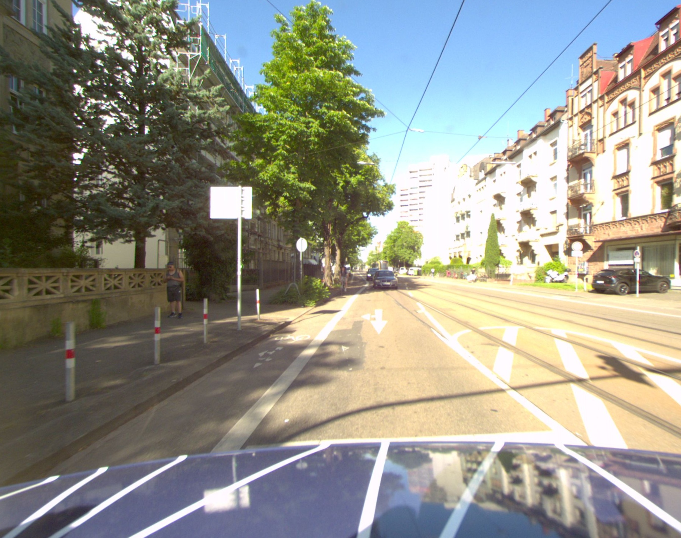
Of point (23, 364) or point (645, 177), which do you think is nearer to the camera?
point (23, 364)

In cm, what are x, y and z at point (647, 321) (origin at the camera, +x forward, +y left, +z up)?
(944, -978, -167)

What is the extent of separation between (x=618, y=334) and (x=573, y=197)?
25302 mm

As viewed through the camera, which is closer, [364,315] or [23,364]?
[23,364]

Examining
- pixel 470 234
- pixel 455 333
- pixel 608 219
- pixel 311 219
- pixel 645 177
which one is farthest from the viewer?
pixel 470 234

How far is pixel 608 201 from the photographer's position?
24.1 m

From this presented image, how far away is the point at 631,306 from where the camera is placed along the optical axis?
14.0m

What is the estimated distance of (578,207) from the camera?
27.5 metres

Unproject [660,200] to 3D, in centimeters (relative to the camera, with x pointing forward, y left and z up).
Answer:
(1968, -2129, 455)

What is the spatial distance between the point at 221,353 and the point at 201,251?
28.3 feet

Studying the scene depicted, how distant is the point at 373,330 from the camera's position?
355 inches

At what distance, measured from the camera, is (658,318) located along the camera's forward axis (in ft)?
33.6

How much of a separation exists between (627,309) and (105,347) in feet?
58.6

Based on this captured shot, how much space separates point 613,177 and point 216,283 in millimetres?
28654

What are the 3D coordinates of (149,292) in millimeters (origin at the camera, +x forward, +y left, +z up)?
(10808, 5477, -687)

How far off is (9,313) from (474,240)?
55239mm

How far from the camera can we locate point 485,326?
893 centimetres

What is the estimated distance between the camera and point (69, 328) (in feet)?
26.3

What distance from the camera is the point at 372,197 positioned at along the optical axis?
3190 centimetres

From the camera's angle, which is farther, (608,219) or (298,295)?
(608,219)

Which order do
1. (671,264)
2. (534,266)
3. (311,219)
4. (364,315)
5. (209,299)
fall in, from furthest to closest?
1. (534,266)
2. (671,264)
3. (311,219)
4. (209,299)
5. (364,315)

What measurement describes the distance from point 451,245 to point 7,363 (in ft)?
226

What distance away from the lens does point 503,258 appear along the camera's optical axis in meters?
36.6
